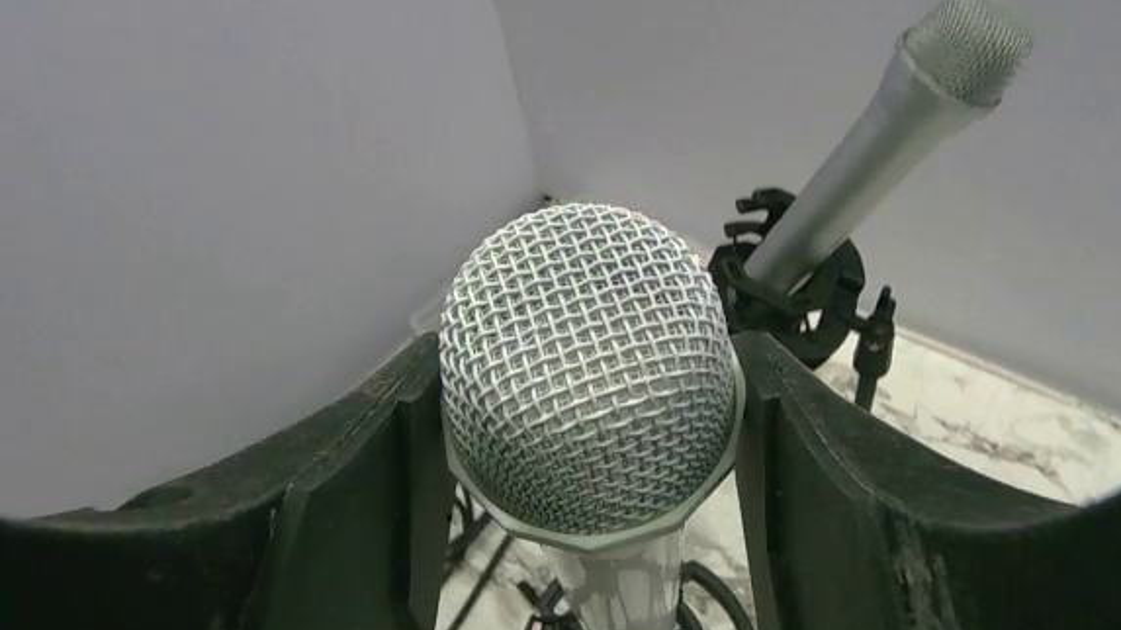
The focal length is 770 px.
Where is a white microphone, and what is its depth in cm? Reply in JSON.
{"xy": [953, 65], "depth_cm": 30.3}
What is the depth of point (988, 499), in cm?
6.8
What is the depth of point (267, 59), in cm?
62.2
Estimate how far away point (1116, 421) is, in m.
0.655
